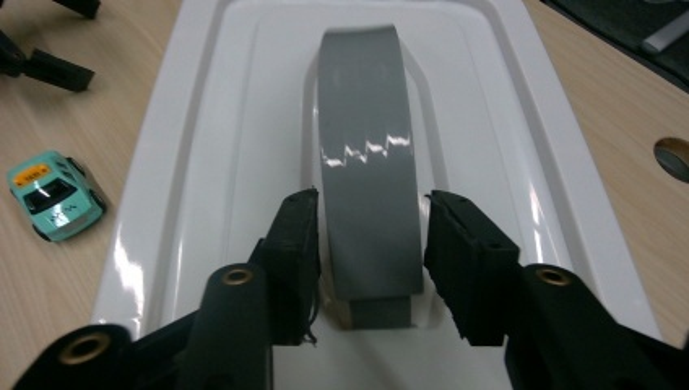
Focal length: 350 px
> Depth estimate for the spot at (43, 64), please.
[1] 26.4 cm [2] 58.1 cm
[1]
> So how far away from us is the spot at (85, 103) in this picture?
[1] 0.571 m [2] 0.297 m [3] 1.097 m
[2]
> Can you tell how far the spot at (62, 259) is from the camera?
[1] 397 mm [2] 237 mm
[2]
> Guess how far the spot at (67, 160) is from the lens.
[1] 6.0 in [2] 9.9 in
[2]
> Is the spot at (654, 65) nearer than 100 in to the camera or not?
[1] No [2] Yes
[2]
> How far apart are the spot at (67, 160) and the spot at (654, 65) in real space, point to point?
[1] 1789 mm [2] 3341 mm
[1]
